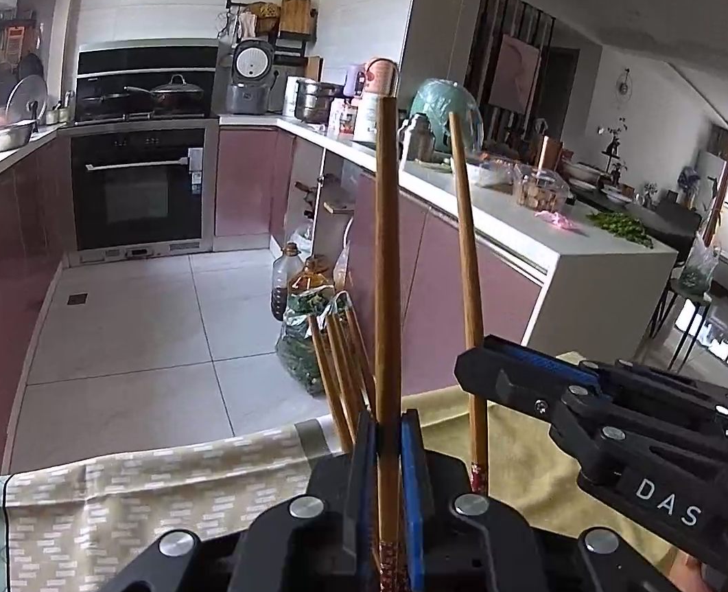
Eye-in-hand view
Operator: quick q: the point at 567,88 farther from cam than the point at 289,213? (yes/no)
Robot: yes
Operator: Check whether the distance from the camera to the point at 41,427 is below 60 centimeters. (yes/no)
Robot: no
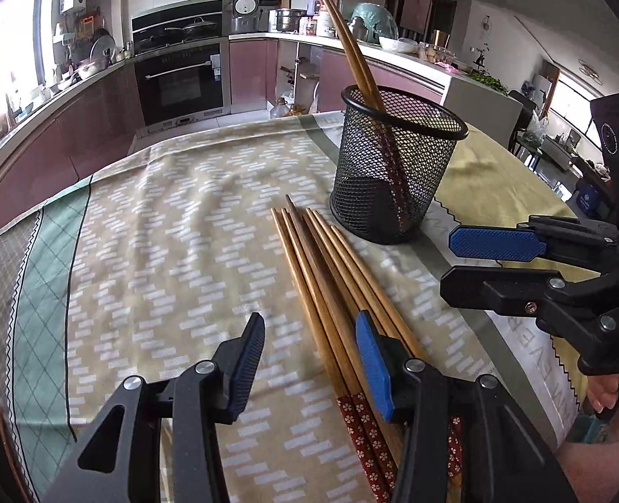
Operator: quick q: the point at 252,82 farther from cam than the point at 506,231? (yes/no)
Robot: yes
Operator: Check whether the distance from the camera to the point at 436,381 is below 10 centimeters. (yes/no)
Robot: yes
